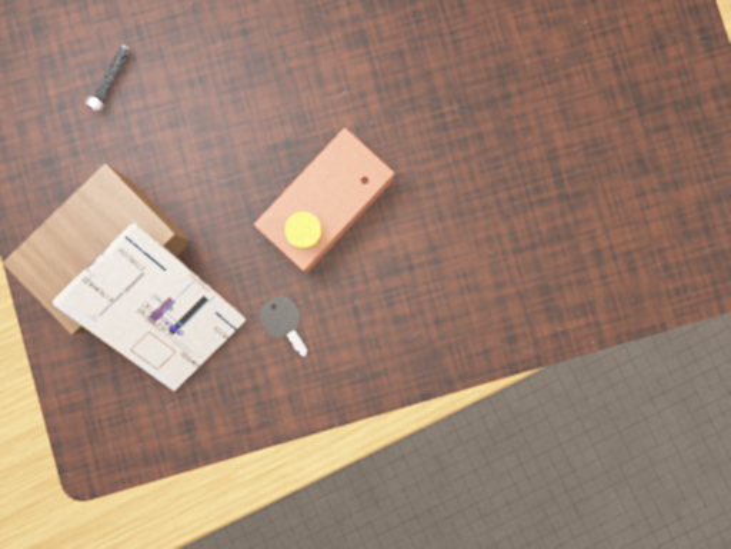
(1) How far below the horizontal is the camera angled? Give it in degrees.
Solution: 87 deg
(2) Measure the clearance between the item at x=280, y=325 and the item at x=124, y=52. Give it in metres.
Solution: 0.18 m
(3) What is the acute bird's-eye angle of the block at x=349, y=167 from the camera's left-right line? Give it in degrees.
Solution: 47 deg
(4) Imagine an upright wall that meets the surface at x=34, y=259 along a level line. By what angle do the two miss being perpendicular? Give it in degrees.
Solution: 0 deg
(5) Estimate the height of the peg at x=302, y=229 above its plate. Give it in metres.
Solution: 0.01 m
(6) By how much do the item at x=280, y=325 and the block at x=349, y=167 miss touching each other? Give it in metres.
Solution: 0.02 m
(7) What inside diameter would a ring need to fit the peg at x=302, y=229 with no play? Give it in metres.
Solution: 0.02 m
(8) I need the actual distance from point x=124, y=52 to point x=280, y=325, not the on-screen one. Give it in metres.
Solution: 0.22 m
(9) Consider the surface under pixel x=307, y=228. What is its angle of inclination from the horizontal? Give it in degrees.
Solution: 0 deg
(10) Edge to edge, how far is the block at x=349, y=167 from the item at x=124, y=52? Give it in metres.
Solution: 0.14 m
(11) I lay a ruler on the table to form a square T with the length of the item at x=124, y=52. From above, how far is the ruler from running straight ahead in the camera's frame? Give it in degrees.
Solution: 63 deg
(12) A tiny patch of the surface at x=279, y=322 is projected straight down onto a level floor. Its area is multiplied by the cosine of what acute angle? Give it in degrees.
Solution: 0 deg
